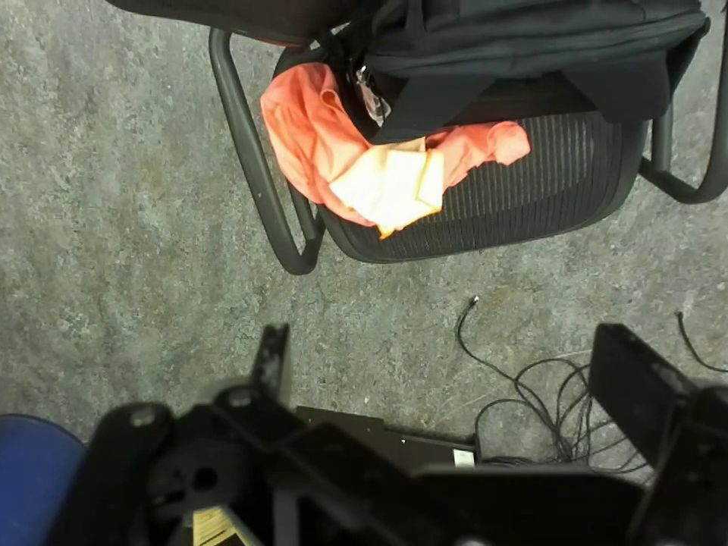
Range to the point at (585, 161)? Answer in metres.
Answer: 0.91
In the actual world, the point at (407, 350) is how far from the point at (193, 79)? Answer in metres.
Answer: 0.99
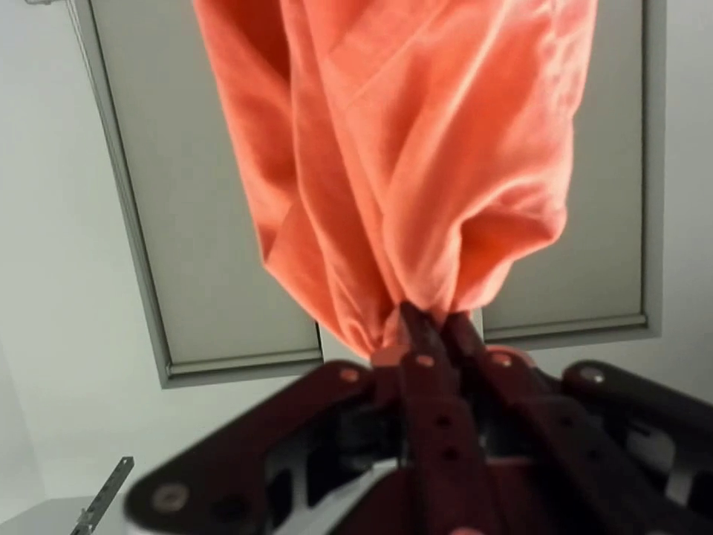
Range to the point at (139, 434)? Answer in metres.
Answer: 2.03
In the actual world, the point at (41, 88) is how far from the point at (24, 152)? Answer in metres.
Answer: 0.23
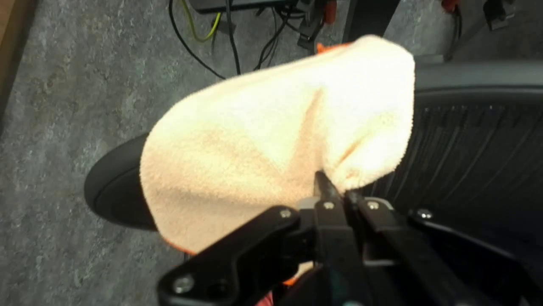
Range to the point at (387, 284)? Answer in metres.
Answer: 0.09
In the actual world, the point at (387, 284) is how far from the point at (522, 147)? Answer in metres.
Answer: 0.16
